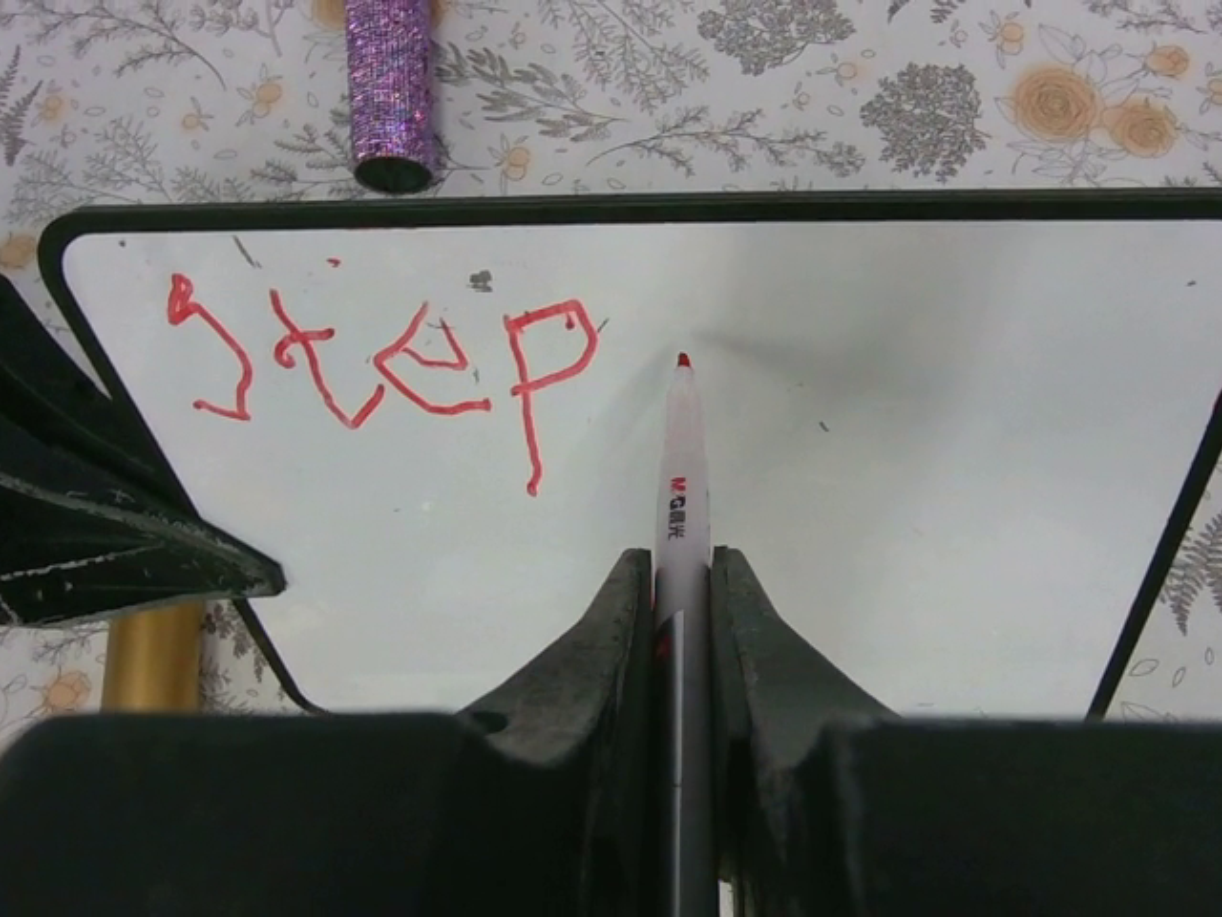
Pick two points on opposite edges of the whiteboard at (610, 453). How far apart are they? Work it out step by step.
Actual size ≈ 29.4 cm
Opposite edges: (163, 453), (1215, 453)
Size in pixels = 1215 - 163 = 1052 px
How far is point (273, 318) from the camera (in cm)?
21.3
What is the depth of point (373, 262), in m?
0.20
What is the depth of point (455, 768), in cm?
3.7
